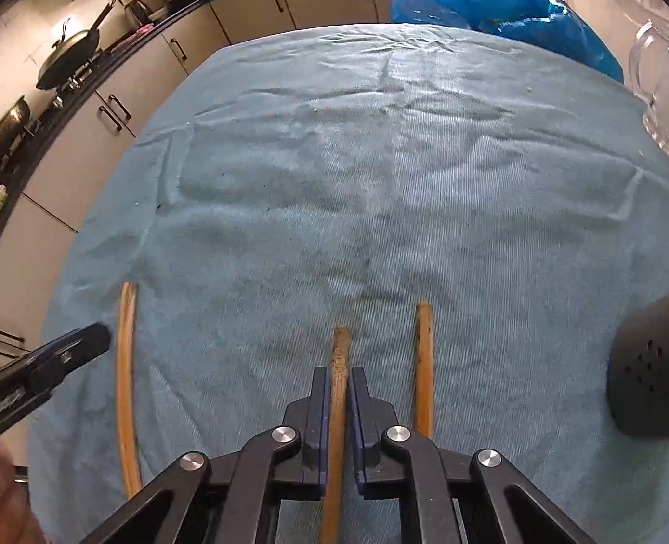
[request] Distance of the point at (580,336) from the lens?
[reply] 4.2 in.
[request] Distance of the point at (566,386) from the lens?
[reply] 3.9 in.
[request] Distance of the point at (138,334) from the lens?
[reply] 6.1 in.
[request] Distance of the point at (289,315) from the lens?
[reply] 5.6 in.
[request] Distance of the point at (228,467) from the lens?
[reply] 2.5 in.
